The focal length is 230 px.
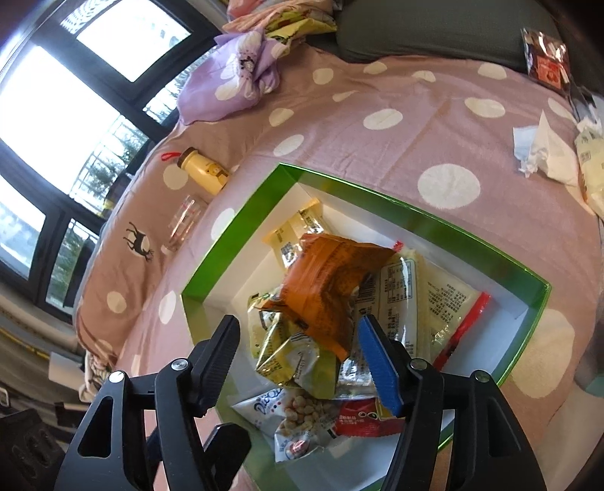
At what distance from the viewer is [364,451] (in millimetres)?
131

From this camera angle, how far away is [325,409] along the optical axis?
0.152 m

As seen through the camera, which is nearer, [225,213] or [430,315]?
[430,315]

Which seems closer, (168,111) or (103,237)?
(103,237)

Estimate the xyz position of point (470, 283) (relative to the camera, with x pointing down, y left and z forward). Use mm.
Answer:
(18, -123, 136)

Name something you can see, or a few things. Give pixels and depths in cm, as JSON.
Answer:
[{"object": "orange packet", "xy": [328, 280], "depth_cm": 13.7}, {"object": "yellow bottle", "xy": [204, 174], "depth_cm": 49.1}, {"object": "green-rimmed white box", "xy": [234, 249], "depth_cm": 27.2}, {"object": "white packet", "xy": [287, 412], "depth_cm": 13.7}]

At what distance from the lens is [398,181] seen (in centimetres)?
23.7

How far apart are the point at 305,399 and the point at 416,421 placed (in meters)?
0.123

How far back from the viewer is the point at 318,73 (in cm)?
51.4

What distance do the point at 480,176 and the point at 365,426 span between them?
0.826 feet

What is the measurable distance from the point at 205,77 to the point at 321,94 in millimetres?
323

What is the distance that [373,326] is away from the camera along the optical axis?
0.325 feet

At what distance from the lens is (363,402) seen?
13.1 cm

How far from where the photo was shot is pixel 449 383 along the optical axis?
6.5 cm

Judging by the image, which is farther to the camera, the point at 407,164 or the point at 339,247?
the point at 407,164

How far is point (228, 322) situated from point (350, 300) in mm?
86

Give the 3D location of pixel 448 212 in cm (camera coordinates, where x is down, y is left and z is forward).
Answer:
(-4.4, -14.0, 18.6)

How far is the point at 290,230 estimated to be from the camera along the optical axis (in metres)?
0.251
